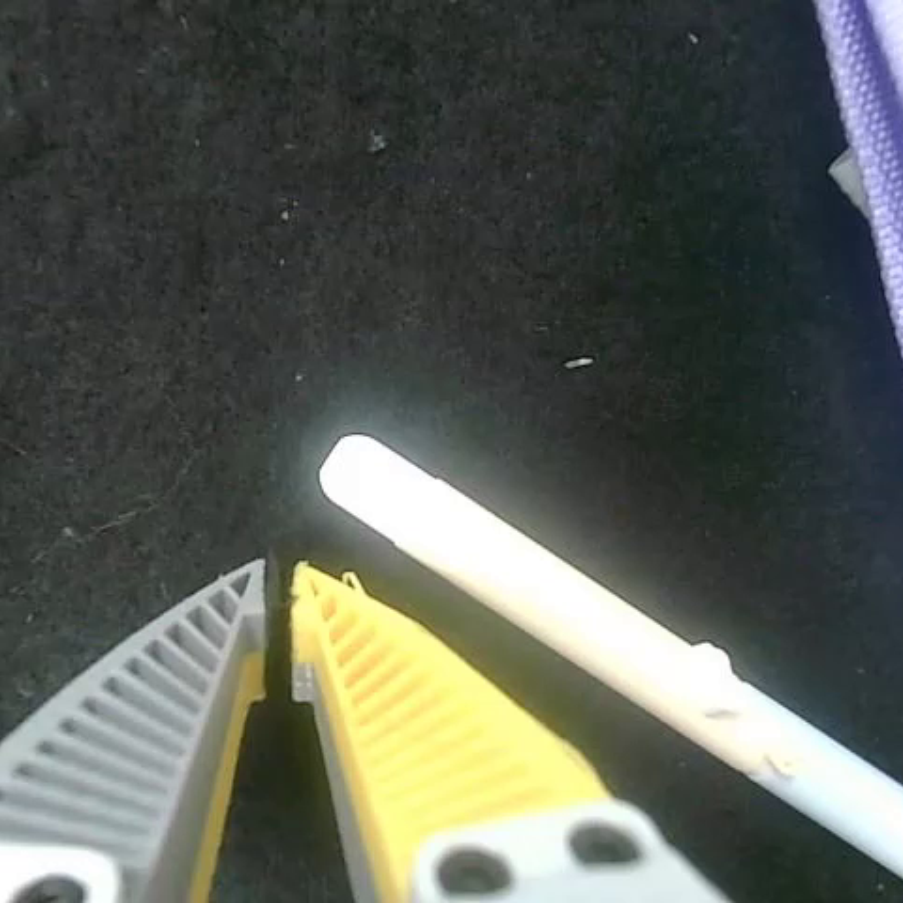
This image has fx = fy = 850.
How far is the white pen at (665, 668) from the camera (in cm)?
12.9
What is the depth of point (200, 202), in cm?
14.2
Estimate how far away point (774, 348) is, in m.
0.15
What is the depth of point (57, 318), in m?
0.14
